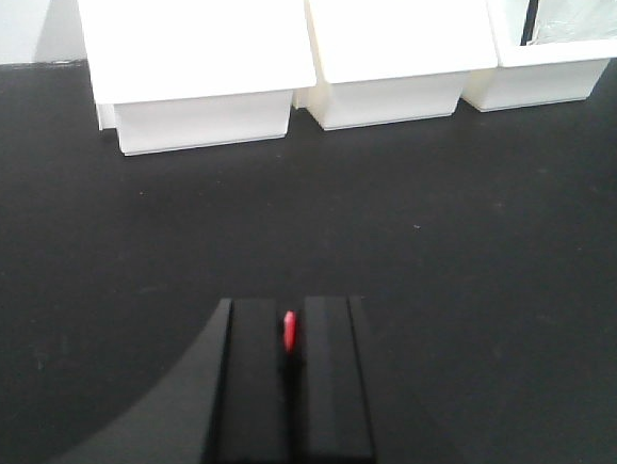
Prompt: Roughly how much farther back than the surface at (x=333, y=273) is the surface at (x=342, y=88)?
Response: I'd say 10.5 centimetres.

